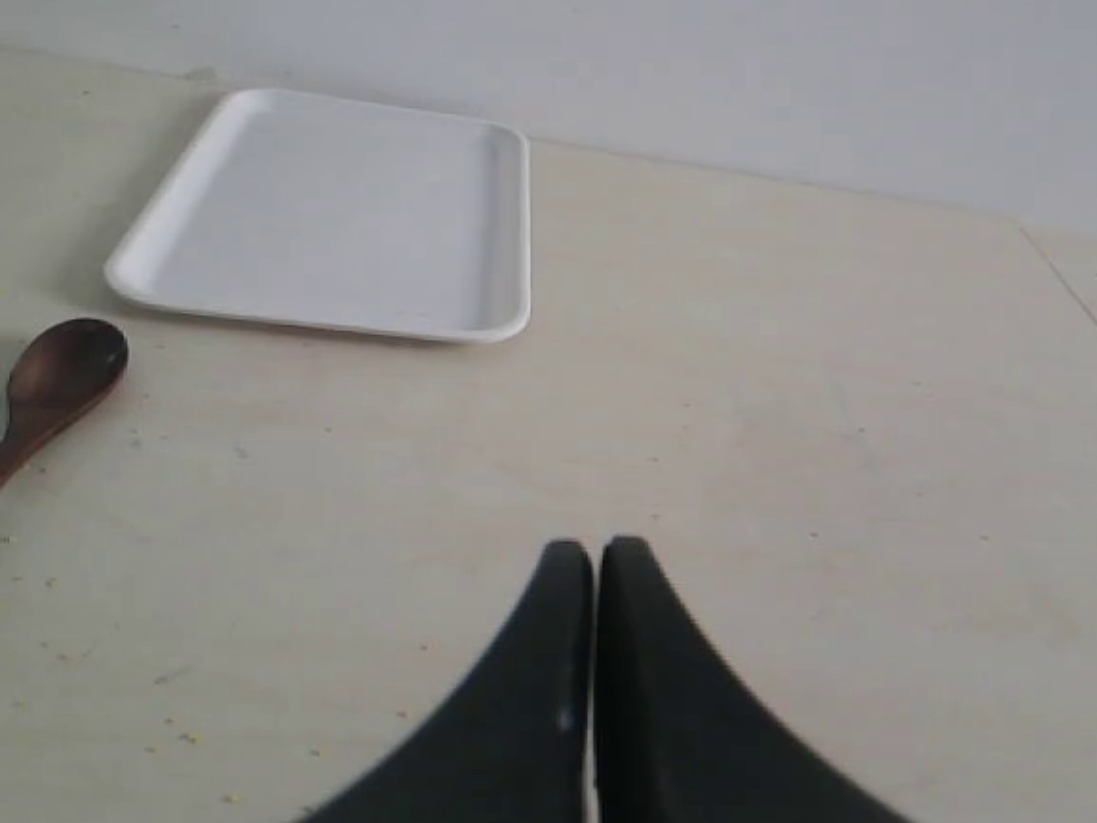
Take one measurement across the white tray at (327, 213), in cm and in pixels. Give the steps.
Actual span ≈ 19.6 cm
Opposite edges: (158, 192), (530, 237)
Span in the image = √((530 - 158)² + (237 - 192)²) = 375 px
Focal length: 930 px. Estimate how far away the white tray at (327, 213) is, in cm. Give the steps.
Distance from the camera = focal length × actual span / span in the image = 930 × 19.6 / 375 = 48.6 cm
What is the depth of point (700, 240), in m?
0.590
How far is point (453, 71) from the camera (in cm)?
64.1
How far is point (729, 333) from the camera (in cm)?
50.8
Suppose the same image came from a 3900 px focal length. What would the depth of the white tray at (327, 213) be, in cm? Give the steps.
Distance from the camera = focal length × actual span / span in the image = 3900 × 19.6 / 375 = 203.8 cm
